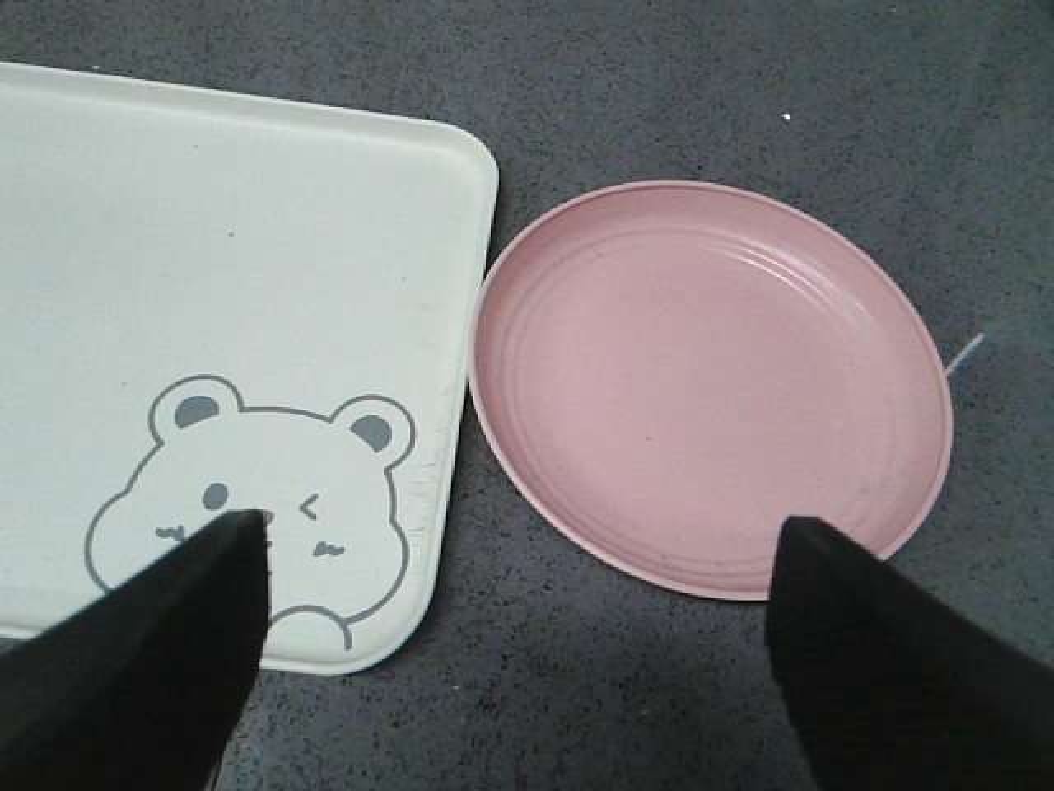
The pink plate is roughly 195 mm across.
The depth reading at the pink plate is 361 mm.
